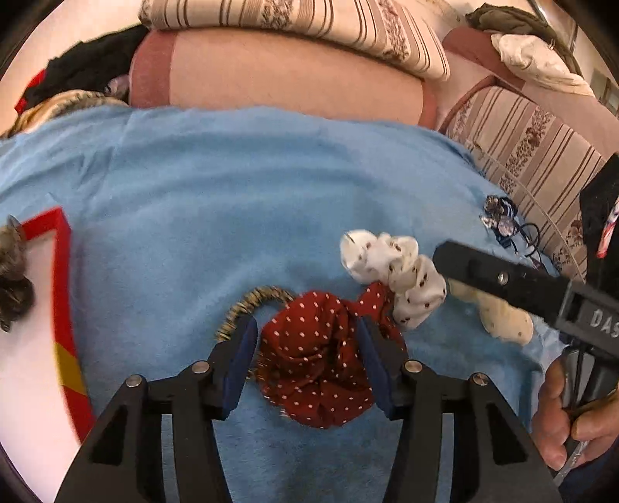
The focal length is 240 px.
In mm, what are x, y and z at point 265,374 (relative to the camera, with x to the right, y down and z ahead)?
(-23, 62, 117)

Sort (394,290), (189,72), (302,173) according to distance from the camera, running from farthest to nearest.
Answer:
(189,72)
(302,173)
(394,290)

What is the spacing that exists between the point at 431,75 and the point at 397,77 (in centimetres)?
10.0

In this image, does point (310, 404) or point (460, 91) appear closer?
point (310, 404)

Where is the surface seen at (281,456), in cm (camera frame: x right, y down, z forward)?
(-1.5, 11.0, 9.8)

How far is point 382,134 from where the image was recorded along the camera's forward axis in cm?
44.5

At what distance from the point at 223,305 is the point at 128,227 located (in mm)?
110

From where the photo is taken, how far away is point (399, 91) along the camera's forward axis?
1.542 ft

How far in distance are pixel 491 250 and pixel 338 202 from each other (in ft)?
0.845

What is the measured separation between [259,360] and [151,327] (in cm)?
7.3

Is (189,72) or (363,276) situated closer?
(363,276)

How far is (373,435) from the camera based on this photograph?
116mm

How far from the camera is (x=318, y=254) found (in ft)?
0.629

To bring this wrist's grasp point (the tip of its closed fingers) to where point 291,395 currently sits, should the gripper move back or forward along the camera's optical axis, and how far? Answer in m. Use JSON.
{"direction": "back", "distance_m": 0.022}

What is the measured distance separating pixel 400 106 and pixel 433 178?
292 mm

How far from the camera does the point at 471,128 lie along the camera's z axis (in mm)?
510

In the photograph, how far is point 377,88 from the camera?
449 mm

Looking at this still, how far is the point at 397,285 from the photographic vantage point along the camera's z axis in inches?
5.54

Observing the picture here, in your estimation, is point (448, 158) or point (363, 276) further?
point (448, 158)

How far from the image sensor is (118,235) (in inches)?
5.82

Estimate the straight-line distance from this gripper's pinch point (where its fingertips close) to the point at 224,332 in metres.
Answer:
0.051

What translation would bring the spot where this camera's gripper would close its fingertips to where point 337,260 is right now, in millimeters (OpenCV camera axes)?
(25, -34, 63)

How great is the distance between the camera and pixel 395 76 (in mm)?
443

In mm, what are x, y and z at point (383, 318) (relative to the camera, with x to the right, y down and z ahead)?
(42, 33, 126)

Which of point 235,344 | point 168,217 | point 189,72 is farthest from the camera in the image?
point 189,72

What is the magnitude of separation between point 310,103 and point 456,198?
354 mm

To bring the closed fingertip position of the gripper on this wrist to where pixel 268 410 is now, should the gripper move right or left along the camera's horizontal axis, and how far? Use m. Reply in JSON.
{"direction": "left", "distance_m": 0.022}
